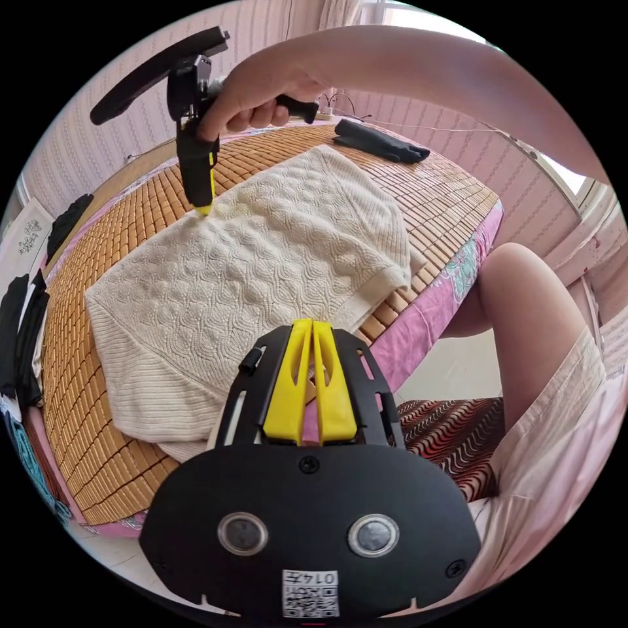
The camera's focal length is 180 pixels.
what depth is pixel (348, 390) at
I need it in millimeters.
about 76 millimeters
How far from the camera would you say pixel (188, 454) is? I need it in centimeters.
about 12.2 centimeters
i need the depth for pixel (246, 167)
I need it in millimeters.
about 338 millimeters
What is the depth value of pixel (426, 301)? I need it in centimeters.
about 21.6 centimeters
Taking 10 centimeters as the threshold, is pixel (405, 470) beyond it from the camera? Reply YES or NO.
NO
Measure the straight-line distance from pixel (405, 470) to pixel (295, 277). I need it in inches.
about 7.2 inches
